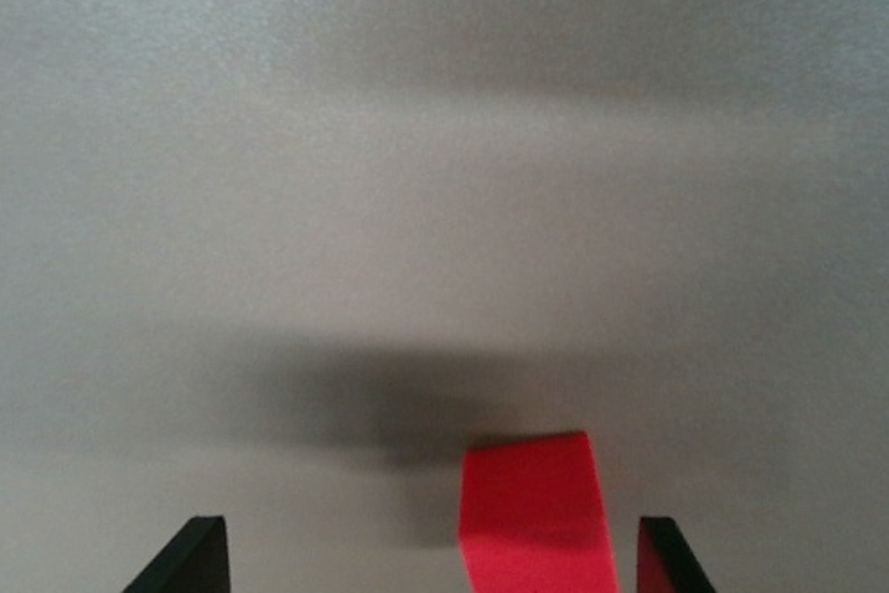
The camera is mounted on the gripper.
1. In the eye-in-hand camera, how far vertically is the red cube from the gripper's approach line in cm? Reply in plain English.
Go 0.9 centimetres up.
2. From the camera, how far is the red cube in cm? Reply in plain English.
I'd say 15.7 centimetres.
3. Does the end effector have to travel left to line up with the red cube?
nope
